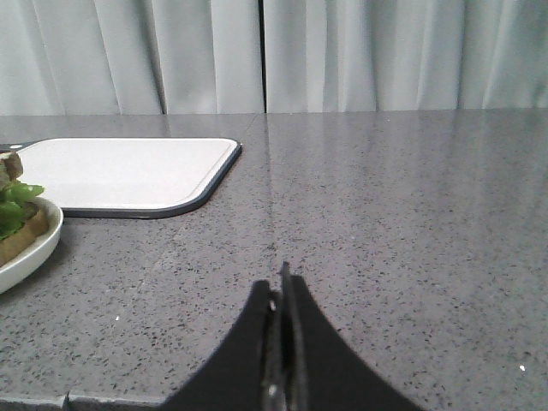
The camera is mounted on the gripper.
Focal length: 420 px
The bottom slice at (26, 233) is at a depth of 341 mm.
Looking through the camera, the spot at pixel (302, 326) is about 86 mm away.
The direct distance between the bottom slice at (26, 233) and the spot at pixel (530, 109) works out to 756 mm.
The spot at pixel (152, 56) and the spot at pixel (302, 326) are 776 mm apart.
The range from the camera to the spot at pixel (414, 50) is 707 mm.
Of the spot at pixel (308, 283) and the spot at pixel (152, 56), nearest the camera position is the spot at pixel (308, 283).
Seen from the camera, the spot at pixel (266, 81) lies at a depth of 762 mm.
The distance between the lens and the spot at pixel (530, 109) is 716 mm.
